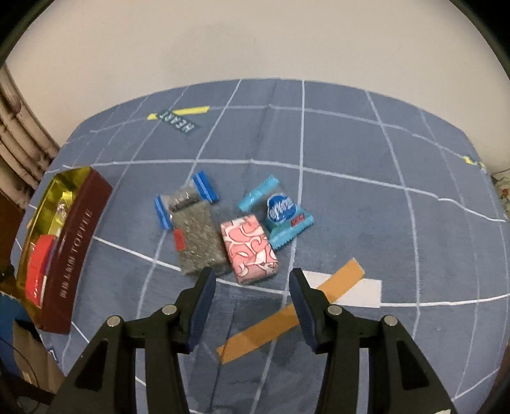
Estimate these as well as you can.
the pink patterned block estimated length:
4.9 centimetres.
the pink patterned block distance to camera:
13.6 centimetres.
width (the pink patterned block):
3.1 centimetres.
